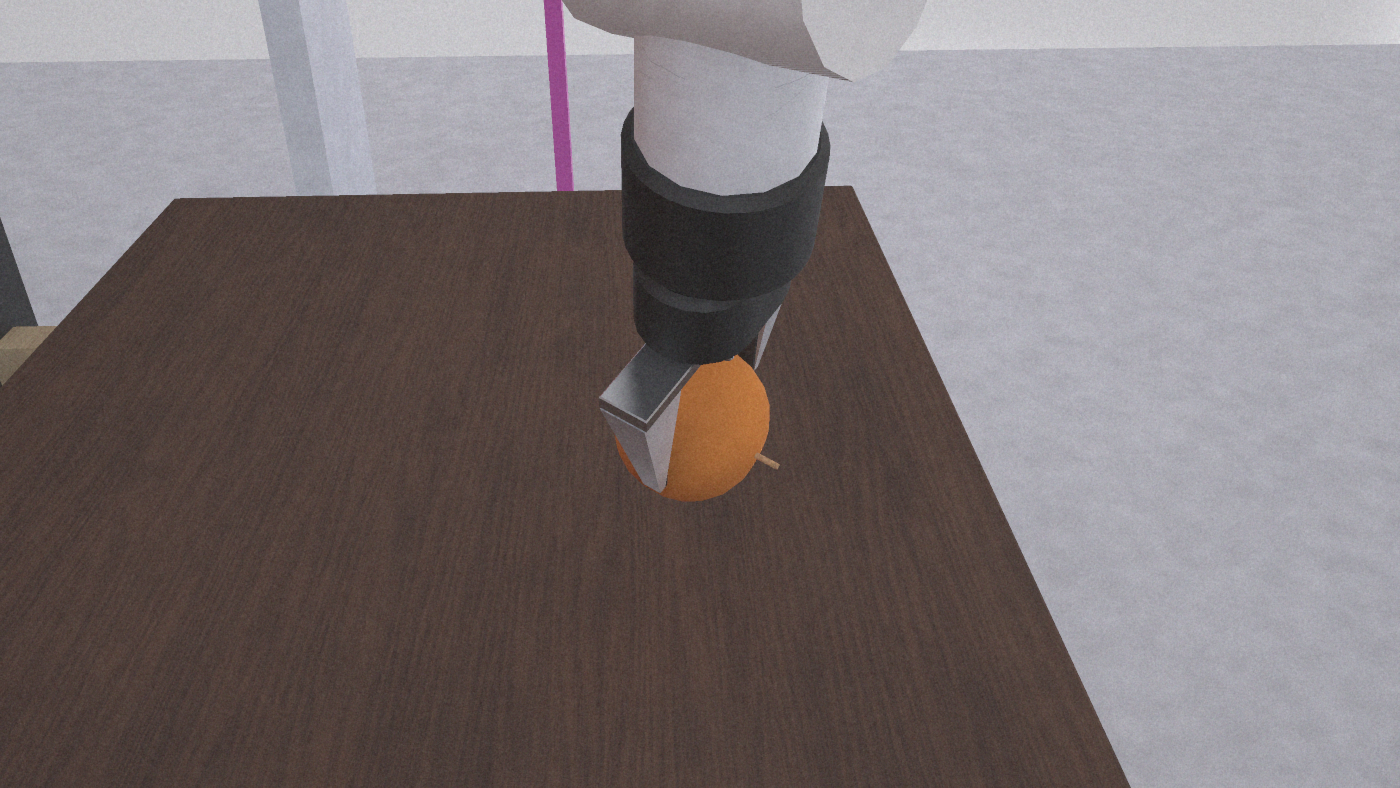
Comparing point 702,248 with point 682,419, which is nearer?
point 702,248

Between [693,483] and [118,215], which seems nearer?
[693,483]

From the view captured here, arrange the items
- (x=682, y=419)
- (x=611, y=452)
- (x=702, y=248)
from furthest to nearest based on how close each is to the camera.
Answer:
(x=611, y=452), (x=682, y=419), (x=702, y=248)

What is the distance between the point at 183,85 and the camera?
374.9 cm

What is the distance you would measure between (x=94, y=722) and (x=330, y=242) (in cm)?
46.6

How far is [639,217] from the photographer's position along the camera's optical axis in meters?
0.332

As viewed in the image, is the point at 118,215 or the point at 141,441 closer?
the point at 141,441

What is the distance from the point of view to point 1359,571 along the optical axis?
1652 millimetres

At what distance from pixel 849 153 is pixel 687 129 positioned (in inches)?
117.51

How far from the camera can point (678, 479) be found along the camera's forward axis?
428mm

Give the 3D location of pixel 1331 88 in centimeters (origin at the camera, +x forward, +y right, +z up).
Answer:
(373.3, 210.6, 101.9)

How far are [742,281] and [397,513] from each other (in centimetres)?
29.1

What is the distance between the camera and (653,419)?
1.187ft

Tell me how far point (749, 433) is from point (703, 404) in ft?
0.076

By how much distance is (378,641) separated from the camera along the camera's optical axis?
1.582ft

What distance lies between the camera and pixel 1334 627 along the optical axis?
61.08 inches

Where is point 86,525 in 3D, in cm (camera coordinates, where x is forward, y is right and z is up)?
(55.0, -30.1, -6.5)

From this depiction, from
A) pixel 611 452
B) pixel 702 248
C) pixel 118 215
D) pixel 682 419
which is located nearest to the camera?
pixel 702 248

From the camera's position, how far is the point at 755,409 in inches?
17.01

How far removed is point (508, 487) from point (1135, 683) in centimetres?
115.7

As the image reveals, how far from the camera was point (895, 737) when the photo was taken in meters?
0.438

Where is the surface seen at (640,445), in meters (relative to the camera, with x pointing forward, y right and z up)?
(0.379, -0.020, -0.017)

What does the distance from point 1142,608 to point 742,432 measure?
1.339 m
